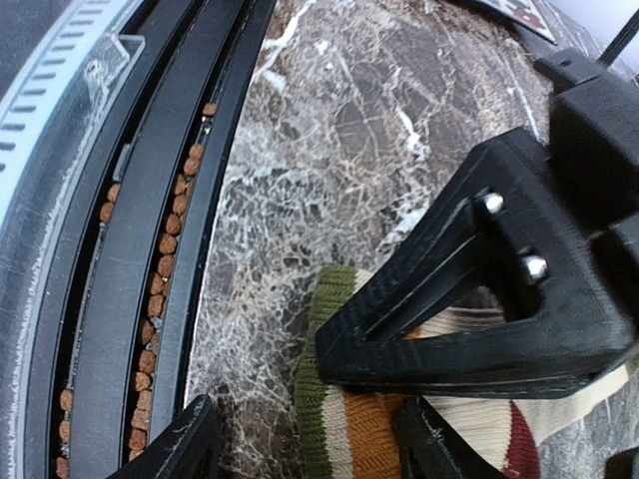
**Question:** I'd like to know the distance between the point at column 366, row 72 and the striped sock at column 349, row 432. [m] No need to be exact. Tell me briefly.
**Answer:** approx 0.17m

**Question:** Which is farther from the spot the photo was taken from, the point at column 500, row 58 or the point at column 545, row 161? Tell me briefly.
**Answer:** the point at column 500, row 58

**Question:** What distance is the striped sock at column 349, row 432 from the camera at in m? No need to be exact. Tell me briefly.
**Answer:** Estimated at 0.09m.

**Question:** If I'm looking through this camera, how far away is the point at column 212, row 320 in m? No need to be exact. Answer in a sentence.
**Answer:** I'd say 0.11m.

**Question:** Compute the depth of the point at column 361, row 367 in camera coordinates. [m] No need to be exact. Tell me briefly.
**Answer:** Looks like 0.08m.

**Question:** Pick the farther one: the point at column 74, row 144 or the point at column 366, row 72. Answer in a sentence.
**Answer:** The point at column 366, row 72 lies farther out.

